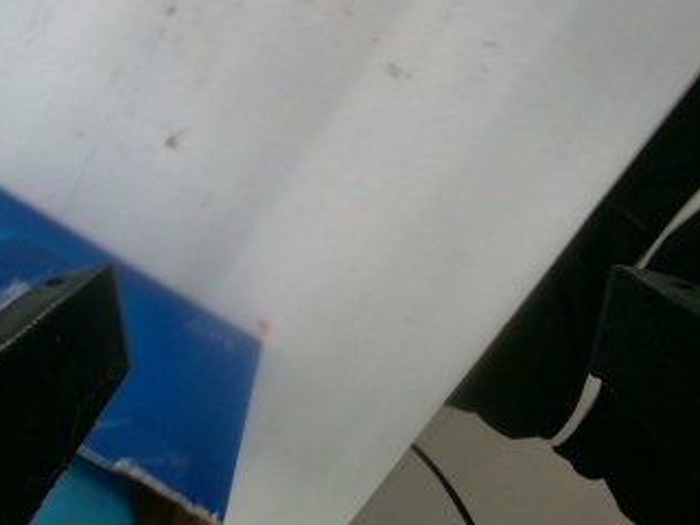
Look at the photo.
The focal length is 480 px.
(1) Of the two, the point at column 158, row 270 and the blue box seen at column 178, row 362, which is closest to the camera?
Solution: The blue box seen at column 178, row 362
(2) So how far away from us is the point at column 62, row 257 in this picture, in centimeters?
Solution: About 26.1 centimeters
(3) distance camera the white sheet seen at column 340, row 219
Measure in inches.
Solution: About 12.4 inches
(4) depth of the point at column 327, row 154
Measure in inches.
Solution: About 11.9 inches
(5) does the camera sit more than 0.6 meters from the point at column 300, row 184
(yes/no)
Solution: No
